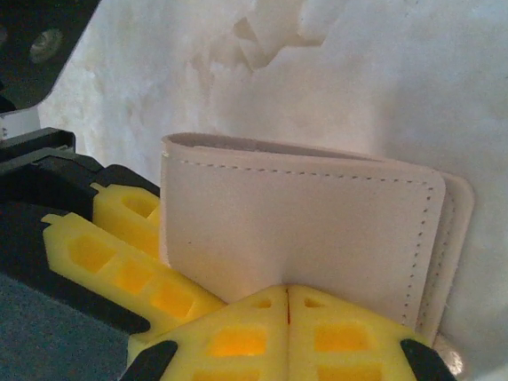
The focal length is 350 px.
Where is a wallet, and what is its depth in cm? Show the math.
Position in the image: (366, 229)
Endpoints: (163, 201), (457, 260)
Size in the image = sqrt((457 - 163)**2 + (260 - 201)**2) = 300 px
Real size ~ 7.7 cm
Distance from the camera = focal length * real size / size in the image = 350 * 7.7 / 300 = 9.0 cm
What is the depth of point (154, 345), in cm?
6.3
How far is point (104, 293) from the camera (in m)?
0.08
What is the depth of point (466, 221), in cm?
8.2
